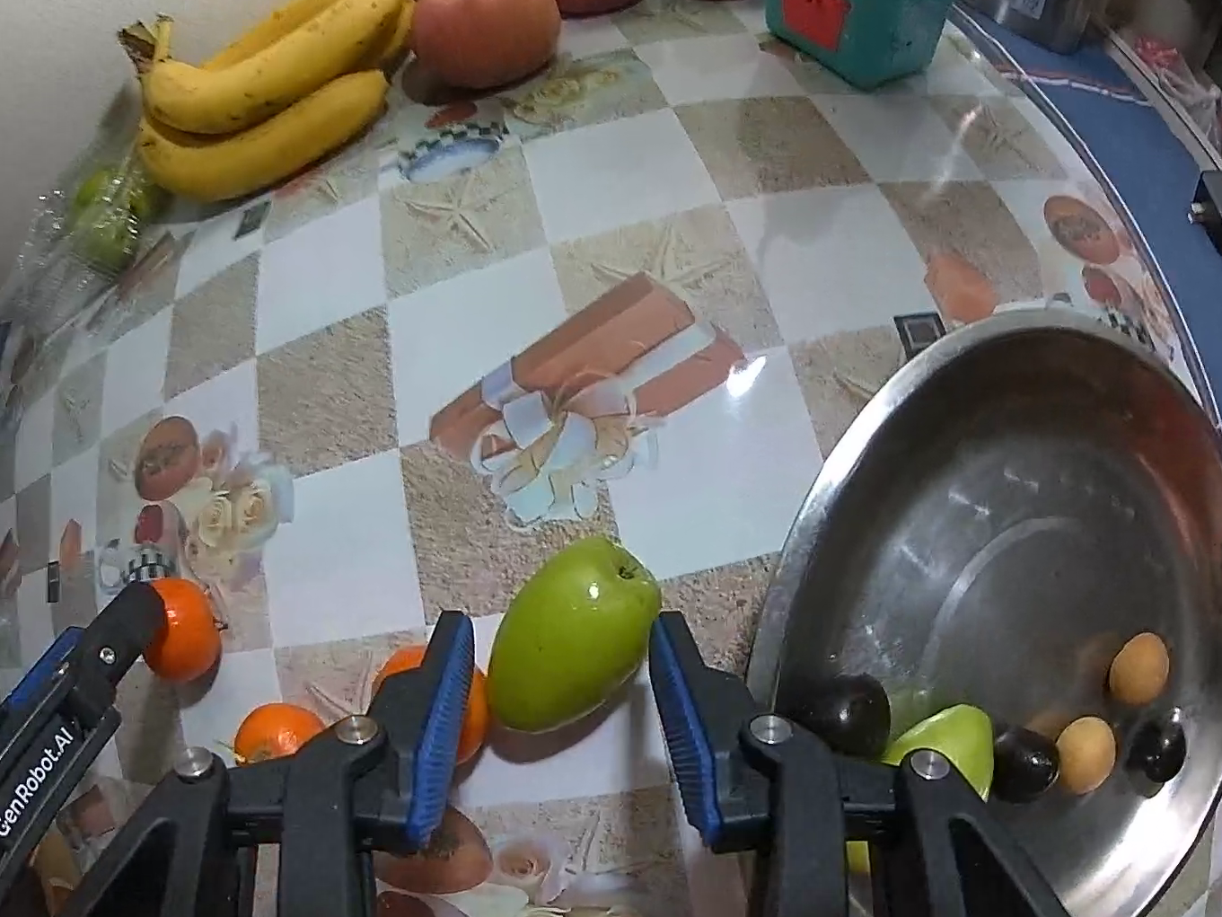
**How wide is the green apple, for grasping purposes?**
Approx. 36 mm.

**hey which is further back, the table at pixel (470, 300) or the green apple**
The table.

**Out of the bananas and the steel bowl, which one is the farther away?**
The bananas.

